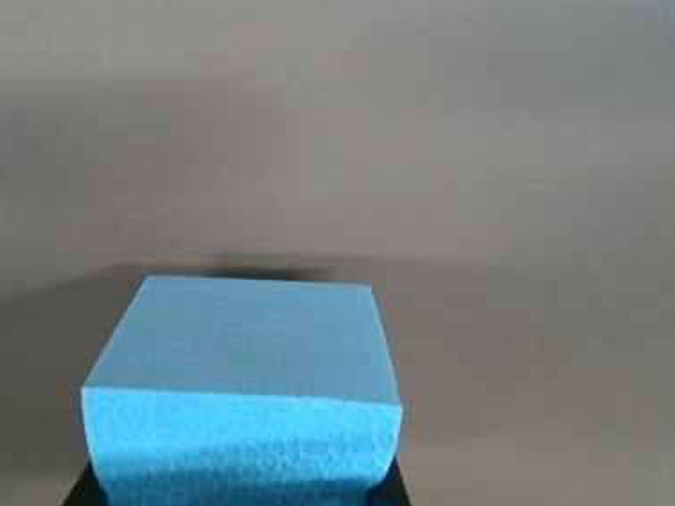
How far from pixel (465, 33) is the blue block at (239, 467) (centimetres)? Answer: 14cm
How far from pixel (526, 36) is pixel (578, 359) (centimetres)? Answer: 11cm
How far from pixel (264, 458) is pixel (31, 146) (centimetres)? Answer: 13cm
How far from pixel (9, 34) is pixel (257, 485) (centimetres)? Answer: 15cm
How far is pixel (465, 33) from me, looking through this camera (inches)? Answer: 8in
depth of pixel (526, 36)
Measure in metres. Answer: 0.21m
